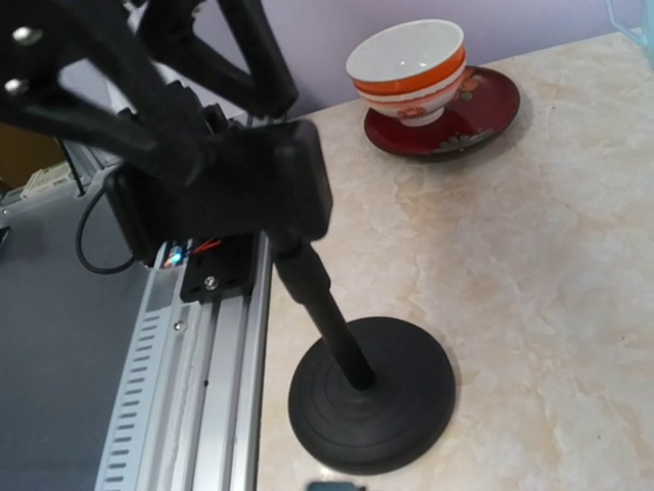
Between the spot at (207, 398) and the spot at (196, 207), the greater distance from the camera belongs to the spot at (207, 398).
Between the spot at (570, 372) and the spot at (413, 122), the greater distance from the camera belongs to the spot at (413, 122).
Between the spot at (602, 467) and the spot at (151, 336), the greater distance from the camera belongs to the spot at (151, 336).
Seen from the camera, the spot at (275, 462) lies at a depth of 12.9 inches.
